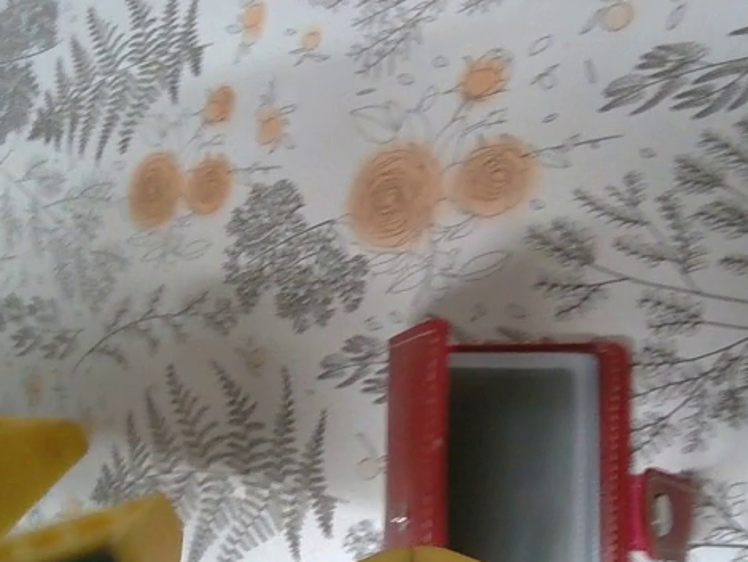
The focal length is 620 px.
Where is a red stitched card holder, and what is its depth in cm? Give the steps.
Location: (508, 437)
Edges: (389, 451), (691, 486)
Size in pixels = sqrt((691 - 389)^2 + (486 - 451)^2) = 304 px
Real size ≈ 9.5 cm
Distance from the camera = focal length * real size / size in pixels = 620 * 9.5 / 304 = 19.4 cm
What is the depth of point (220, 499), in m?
0.274
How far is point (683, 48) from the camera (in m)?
0.190
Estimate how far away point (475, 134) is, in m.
0.225
